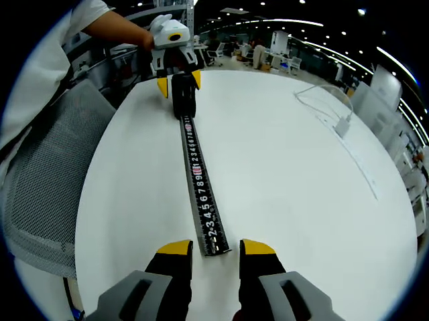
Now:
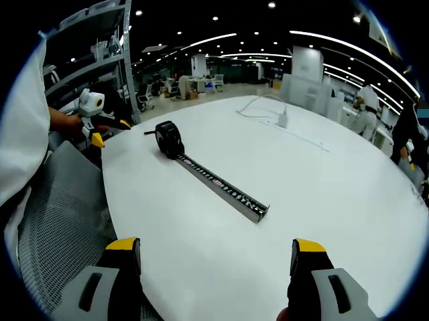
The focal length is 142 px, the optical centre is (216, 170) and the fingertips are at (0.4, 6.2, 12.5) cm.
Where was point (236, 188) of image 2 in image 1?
[212, 191]
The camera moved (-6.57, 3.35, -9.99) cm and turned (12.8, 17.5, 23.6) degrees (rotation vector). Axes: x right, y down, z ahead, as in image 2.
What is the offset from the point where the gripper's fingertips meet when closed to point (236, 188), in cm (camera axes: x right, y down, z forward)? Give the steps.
Match in image 1: (212, 191)
Lens distortion: small
Without the rotation = (212, 191) rotated by (-12.8, -17.5, -23.6) degrees = (183, 236)
Disparity in x = 183 − 236 = -53 px
Pixels from centre = 183 − 216 = -33 px
Depth = (focal length × move right − pixels from centre × move ahead) / disparity = (142 × (-6.57) − (-33) × (-9.99)) / (-53) = (-932.94 − 329.67) / (-53) = -1262.61 / (-53) = 23.8 cm
Right of the camera = (x − centre x) × depth / focal length = (236 − 216) × 23.8 / 142 = 3.4 cm
Down from the camera = (y − centre y) × depth / focal length = (188 − 170) × 23.8 / 142 = 3.0 cm
Offset = (right, down, depth) − fingertips = (3.4, 3.0, 23.8) − (0.4, 6.2, 12.5) = (3.0, -3.2, 11.3) cm
Between the fingers? no
